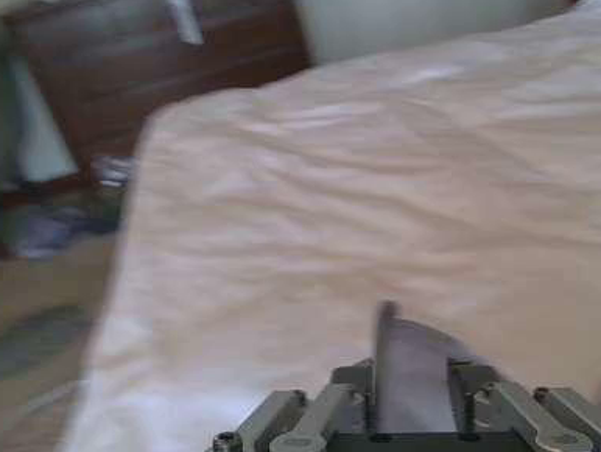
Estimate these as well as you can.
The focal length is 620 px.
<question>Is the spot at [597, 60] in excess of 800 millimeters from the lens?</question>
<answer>yes</answer>
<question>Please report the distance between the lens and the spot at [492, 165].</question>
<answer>71.0 centimeters</answer>
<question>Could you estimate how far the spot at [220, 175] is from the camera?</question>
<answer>94.3 centimeters</answer>
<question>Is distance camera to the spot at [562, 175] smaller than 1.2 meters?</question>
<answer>yes</answer>
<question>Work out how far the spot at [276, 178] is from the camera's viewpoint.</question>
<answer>86.8 centimeters</answer>
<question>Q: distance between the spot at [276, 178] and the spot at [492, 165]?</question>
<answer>30.4 centimeters</answer>
